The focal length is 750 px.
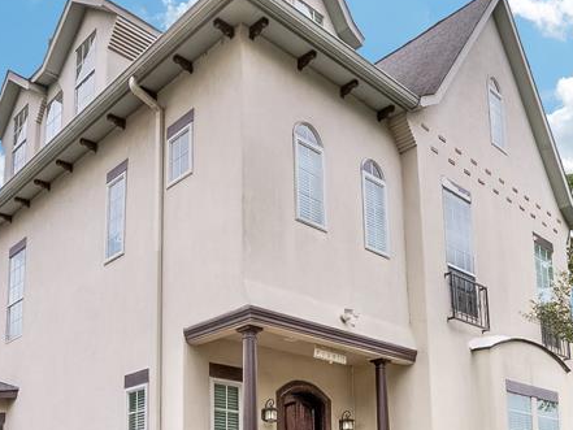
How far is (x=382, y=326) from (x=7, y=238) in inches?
356

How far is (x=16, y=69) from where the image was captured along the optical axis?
17.3 metres

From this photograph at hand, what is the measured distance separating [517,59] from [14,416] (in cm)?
1258

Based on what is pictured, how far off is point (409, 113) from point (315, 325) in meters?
4.44

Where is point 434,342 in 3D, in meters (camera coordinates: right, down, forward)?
(2.32, 2.00, 11.66)

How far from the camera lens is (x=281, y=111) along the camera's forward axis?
35.1ft

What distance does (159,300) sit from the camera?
10613 millimetres

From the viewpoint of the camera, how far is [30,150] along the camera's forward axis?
1666 cm

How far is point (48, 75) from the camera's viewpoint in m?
16.2

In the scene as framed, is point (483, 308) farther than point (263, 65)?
Yes

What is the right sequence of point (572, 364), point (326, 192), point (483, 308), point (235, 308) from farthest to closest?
point (572, 364), point (483, 308), point (326, 192), point (235, 308)

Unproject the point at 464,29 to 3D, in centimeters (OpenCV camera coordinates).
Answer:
(336, -346, 1477)

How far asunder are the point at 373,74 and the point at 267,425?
18.0ft

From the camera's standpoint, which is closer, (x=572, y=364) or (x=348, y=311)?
(x=348, y=311)

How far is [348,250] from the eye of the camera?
11118 millimetres

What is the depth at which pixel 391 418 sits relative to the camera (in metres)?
11.5

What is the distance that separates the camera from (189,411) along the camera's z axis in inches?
379

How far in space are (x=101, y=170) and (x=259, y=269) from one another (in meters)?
4.74

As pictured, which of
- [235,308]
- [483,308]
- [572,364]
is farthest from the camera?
[572,364]

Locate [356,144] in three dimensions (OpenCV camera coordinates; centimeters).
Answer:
(109, -107, 1194)

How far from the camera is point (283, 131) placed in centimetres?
1065

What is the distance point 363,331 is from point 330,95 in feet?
11.9

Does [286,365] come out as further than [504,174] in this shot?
No
